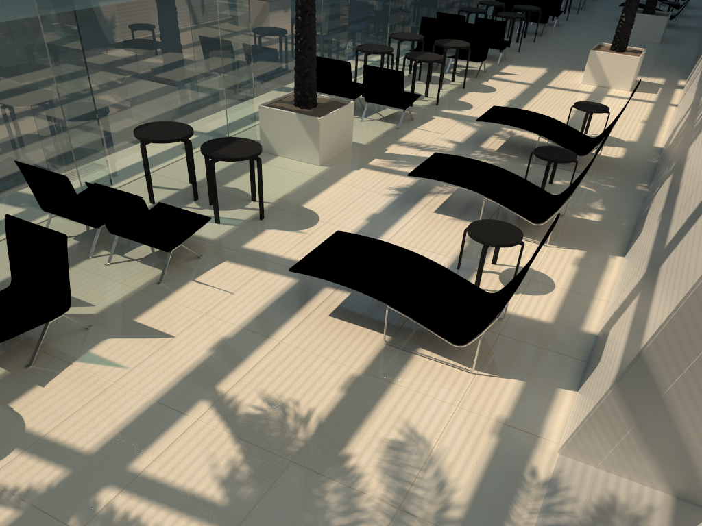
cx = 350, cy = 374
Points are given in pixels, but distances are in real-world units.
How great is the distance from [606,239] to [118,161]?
6.01 m

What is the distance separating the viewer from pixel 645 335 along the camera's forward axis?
3712 millimetres

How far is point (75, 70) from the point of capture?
20.0 feet

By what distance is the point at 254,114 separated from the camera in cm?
871

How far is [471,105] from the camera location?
11.1m

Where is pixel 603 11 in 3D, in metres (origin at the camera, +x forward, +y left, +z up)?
(20.68, -8.74, 12.54)

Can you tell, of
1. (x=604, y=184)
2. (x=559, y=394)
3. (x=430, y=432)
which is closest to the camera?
(x=430, y=432)

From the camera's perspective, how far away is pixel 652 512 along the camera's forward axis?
3.98 meters

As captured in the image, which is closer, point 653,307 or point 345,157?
point 653,307

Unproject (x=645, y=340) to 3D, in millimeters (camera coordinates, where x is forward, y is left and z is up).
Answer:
(3633, -1790, 203)

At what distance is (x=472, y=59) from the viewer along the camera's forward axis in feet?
41.7

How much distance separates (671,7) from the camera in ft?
66.9

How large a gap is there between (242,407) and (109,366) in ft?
3.97

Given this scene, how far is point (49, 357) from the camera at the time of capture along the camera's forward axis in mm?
4910

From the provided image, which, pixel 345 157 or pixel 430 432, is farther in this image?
pixel 345 157

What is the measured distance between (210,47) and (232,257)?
3.77 m

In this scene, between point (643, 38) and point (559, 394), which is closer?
point (559, 394)

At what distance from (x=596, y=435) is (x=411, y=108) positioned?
850 cm

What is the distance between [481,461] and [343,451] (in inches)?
38.7

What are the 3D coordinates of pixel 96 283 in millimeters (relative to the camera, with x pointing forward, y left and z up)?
(5812, 2476, 885)

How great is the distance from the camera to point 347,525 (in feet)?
12.4

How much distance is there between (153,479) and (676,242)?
409cm

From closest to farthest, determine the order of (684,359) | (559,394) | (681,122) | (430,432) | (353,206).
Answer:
(684,359)
(430,432)
(559,394)
(353,206)
(681,122)
